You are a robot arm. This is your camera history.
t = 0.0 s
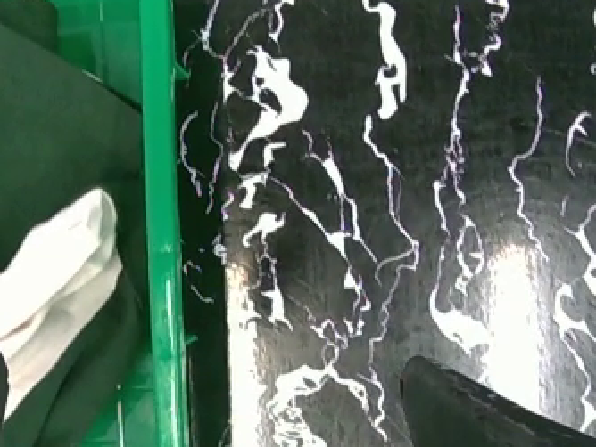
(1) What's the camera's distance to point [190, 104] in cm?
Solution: Looks like 34 centimeters.
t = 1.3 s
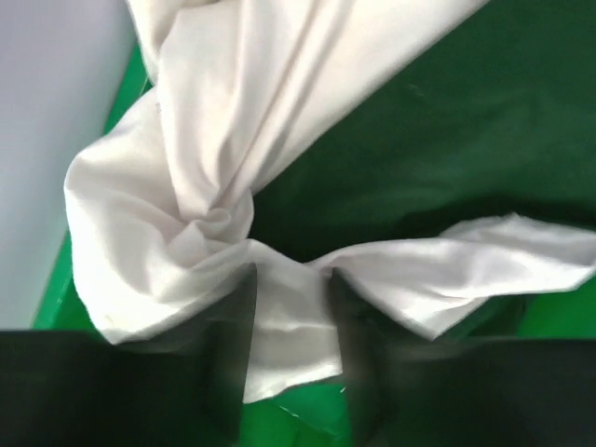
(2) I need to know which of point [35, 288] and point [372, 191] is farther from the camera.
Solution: It's point [35, 288].
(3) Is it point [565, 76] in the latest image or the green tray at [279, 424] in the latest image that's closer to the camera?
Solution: Point [565, 76] in the latest image, it seems.
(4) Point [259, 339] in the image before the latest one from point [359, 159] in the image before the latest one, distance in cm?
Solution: Approximately 10 centimeters.
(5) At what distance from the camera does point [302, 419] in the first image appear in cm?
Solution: About 33 centimeters from the camera.
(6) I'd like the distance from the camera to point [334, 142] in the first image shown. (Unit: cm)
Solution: Roughly 34 centimeters.
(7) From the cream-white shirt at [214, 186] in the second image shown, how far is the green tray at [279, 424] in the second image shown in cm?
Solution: About 23 centimeters, straight-line.
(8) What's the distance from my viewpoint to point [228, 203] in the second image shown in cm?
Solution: I'd estimate 14 centimeters.
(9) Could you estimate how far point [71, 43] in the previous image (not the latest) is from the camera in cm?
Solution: The depth is 34 centimeters.
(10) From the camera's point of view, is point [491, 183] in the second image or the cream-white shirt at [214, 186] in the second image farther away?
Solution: Point [491, 183] in the second image sits farther back.
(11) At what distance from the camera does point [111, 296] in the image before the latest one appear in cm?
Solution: Point [111, 296] in the image before the latest one sits about 31 centimeters away.
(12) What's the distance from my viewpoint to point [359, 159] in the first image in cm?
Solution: Roughly 34 centimeters from the viewpoint.
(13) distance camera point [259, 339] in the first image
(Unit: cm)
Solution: 34 centimeters.
